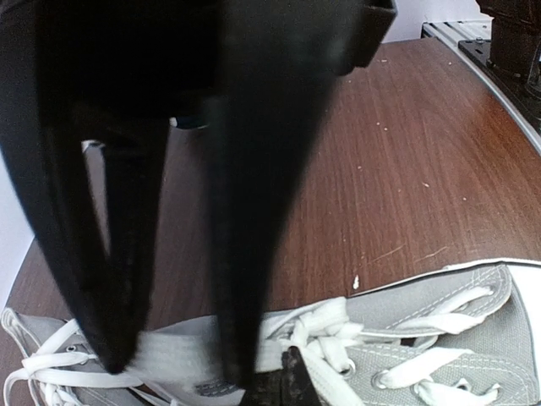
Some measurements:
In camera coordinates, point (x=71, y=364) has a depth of 12.7 cm.
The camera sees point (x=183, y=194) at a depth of 28.6 cm.
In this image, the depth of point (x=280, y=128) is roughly 3.6 cm.
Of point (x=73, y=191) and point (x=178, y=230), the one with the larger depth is point (x=178, y=230).
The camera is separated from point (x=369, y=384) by 8.9 cm.
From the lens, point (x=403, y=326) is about 10.2 cm away.
